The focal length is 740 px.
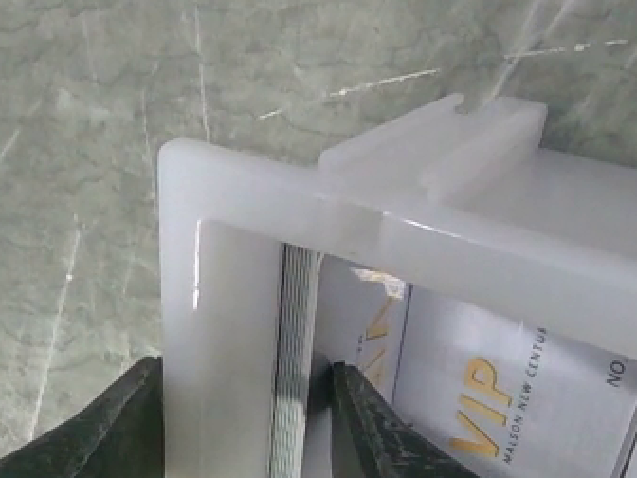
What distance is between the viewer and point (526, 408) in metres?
0.166

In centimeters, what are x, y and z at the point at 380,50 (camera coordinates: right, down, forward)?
(1.4, -4.4, 17.6)

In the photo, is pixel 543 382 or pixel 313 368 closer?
pixel 313 368

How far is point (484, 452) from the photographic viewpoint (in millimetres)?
175

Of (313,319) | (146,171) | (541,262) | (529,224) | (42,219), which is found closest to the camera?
(541,262)

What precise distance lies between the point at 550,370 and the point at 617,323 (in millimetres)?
77

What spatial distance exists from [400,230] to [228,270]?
0.036 metres

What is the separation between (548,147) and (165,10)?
0.109 metres

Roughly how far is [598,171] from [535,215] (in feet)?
0.124

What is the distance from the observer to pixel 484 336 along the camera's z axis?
0.546ft

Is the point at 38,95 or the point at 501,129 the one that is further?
the point at 38,95

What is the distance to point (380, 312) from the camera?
0.527ft

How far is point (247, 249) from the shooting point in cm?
12.4

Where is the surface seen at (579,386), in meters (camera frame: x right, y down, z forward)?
(0.055, 0.031, 0.158)

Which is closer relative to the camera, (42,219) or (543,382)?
(543,382)

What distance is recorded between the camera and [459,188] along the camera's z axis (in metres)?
0.118

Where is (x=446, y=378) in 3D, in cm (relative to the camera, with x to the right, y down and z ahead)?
(3.0, 3.3, 17.5)

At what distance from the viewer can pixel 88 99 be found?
0.231 meters

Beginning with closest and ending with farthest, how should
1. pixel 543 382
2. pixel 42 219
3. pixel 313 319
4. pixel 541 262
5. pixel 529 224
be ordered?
1. pixel 541 262
2. pixel 529 224
3. pixel 313 319
4. pixel 543 382
5. pixel 42 219

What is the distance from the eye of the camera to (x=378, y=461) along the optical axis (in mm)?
91

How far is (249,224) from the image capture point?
4.38 inches

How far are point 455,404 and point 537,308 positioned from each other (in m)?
0.089
